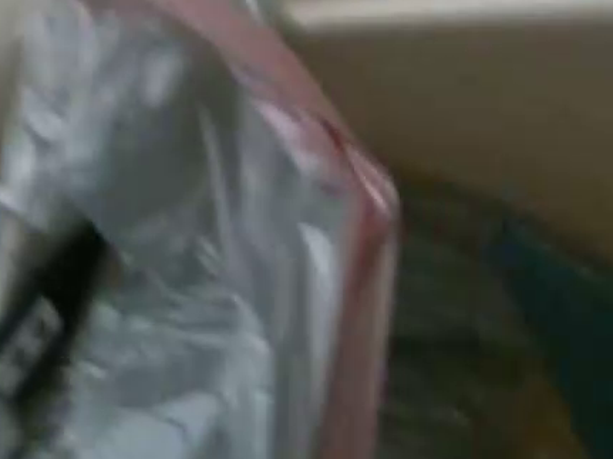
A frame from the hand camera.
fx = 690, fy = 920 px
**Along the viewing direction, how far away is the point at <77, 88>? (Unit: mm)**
181 millimeters

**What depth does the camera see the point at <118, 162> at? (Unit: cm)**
17.4 centimeters

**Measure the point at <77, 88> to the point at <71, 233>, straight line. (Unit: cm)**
3.5 centimeters

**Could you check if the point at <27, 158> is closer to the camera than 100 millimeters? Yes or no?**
no

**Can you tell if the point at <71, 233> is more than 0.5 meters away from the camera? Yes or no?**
no

